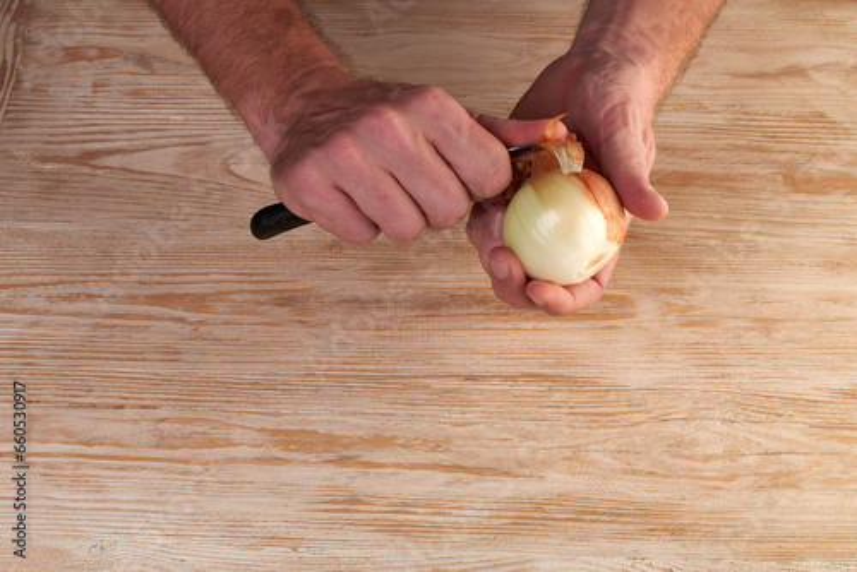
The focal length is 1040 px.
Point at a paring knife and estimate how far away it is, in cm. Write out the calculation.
Location: (288, 220)
Opposite edges: (251, 230), (539, 148)
Size in pixels = √((539 − 251)² + (230 − 148)²) = 299 px
Real size ≈ 18.0 cm
Distance = focal length × real size ÷ size in pixels = 1040 × 18.0 ÷ 299 = 62.6 cm
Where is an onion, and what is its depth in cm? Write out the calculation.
Location: (564, 220)
Opposite edges: (559, 146), (568, 285)
Size in pixels = √((568 − 559)² + (285 − 146)²) = 139 px
Real size ≈ 7.6 cm
Distance = focal length × real size ÷ size in pixels = 1040 × 7.6 ÷ 139 = 56.9 cm
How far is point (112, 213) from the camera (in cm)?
72.6
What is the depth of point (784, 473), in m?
0.665
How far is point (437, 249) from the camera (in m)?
0.720
